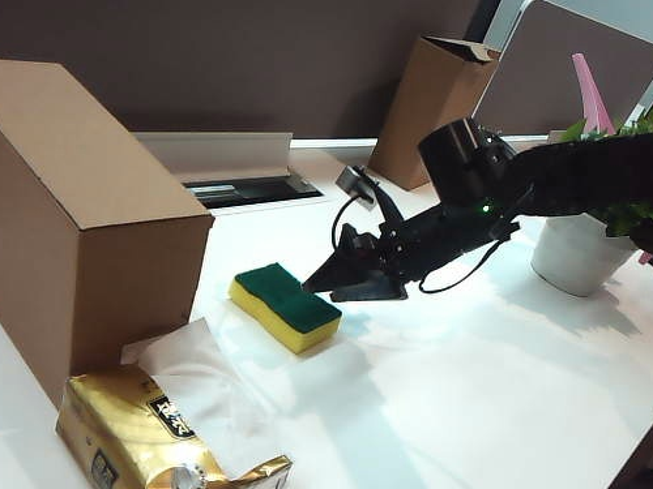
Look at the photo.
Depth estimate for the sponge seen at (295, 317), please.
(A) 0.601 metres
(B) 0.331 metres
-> A
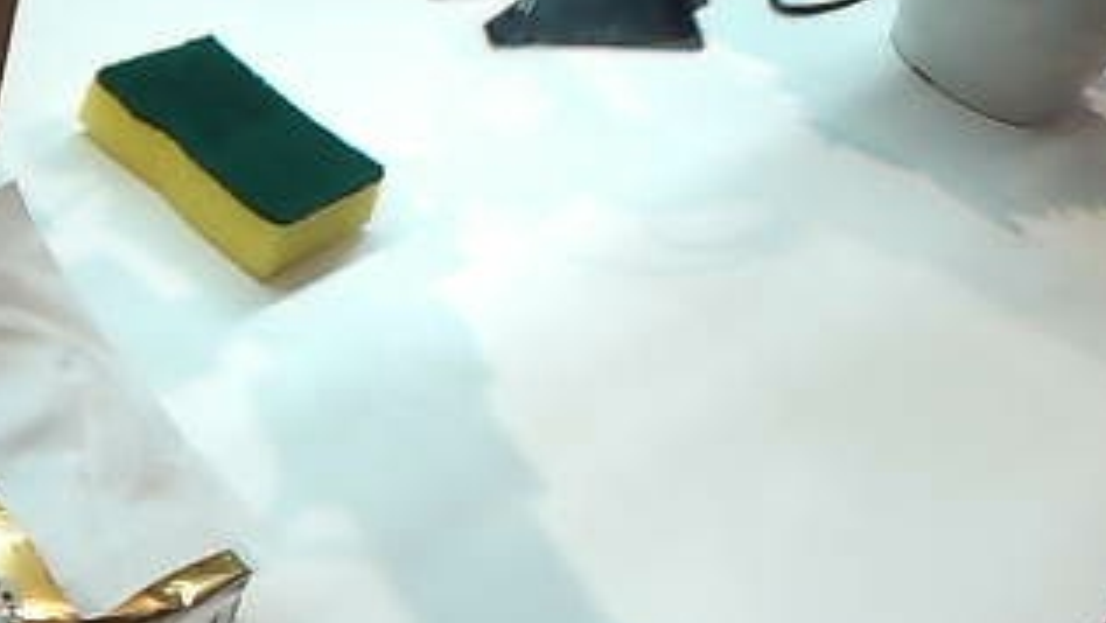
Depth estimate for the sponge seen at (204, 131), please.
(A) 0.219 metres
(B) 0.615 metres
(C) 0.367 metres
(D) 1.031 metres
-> B
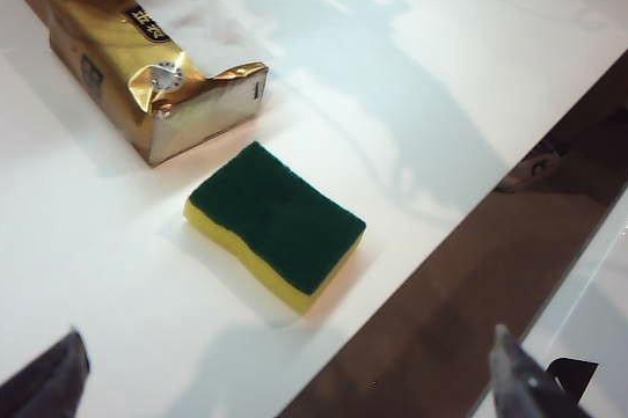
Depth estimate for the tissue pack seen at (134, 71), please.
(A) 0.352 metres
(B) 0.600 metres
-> A
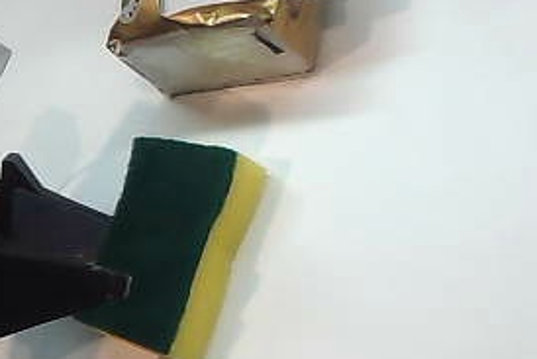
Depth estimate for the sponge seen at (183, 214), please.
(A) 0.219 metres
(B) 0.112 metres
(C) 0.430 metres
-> C
